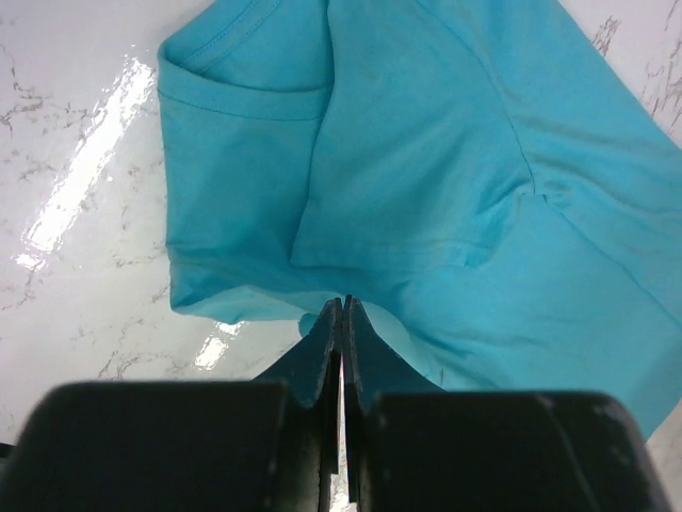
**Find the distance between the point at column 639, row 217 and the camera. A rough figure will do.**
0.37 m or so.

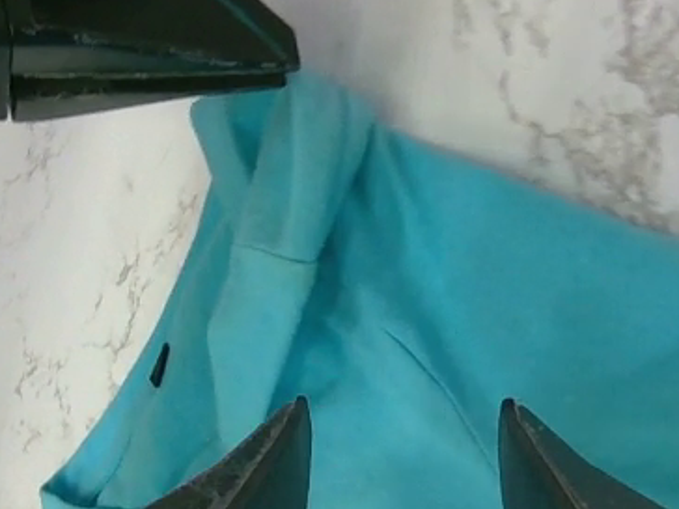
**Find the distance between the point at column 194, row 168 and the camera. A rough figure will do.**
0.31 m or so.

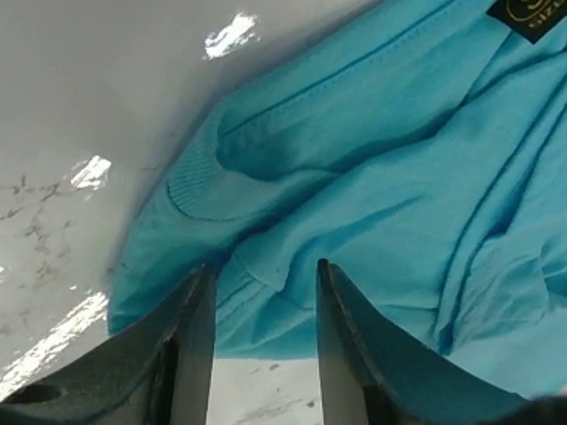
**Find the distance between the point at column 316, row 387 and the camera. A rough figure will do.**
0.31 m or so.

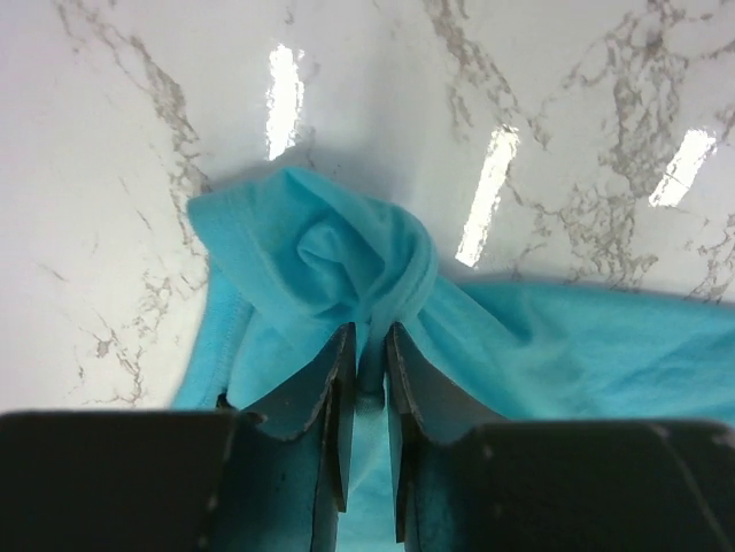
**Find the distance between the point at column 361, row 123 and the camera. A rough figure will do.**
0.15 m or so.

